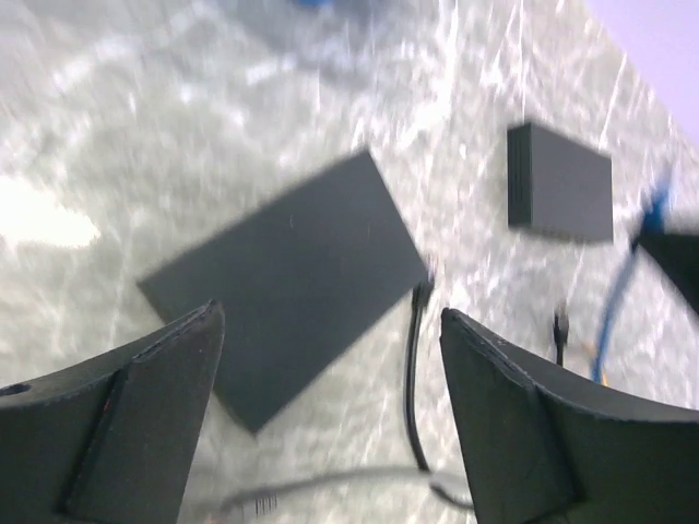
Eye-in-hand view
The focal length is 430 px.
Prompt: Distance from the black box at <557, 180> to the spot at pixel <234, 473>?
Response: ~14.7in

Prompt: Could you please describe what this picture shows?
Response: Between two dark gripper fingers, a flat black rectangular object and a smaller black box lie on a mottled grey surface, with some cables nearby and a blurry blue item at the right.

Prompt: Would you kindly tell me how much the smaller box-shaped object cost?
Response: I'm afraid the photo can't tell me its price.

